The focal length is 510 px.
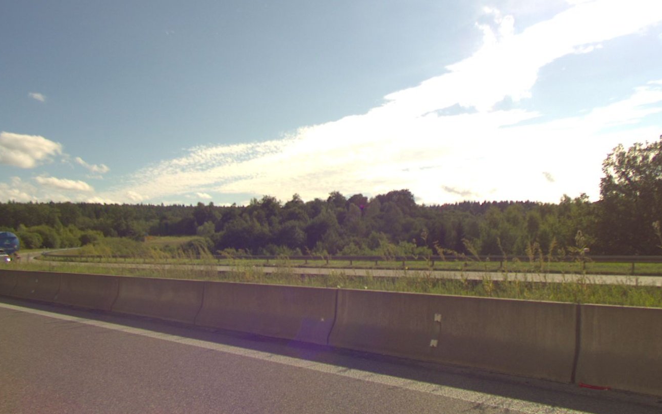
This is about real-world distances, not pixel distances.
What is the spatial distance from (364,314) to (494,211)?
76074mm

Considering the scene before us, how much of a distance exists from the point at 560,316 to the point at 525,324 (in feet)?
1.35

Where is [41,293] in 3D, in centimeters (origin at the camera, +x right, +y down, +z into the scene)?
(-880, 255, 1515)

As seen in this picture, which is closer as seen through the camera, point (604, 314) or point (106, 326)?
point (604, 314)

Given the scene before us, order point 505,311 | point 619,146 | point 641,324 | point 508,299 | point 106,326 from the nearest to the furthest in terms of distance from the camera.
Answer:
point 641,324 < point 505,311 < point 508,299 < point 106,326 < point 619,146

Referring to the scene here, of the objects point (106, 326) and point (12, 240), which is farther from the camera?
point (12, 240)

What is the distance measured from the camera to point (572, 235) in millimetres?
62344

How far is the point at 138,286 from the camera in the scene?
11.6 m

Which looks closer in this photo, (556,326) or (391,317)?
(556,326)

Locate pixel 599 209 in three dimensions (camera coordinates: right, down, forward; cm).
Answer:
(3103, 41, 5934)

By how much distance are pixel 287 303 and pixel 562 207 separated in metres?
78.0

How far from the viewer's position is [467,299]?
6443mm

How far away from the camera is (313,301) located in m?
8.11

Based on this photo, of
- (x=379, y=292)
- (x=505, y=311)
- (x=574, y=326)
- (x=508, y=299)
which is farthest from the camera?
(x=379, y=292)

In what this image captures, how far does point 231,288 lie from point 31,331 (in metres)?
4.01

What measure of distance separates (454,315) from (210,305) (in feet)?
16.8

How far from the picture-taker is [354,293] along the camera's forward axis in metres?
7.55

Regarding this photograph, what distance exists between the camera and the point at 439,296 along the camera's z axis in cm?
668

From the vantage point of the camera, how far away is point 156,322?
1060cm

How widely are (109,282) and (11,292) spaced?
6.43 meters

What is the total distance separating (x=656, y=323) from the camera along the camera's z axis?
16.6 ft

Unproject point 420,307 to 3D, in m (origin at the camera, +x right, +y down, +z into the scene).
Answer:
(1.20, 1.32, 6.84)

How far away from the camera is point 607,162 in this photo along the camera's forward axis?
61272 millimetres
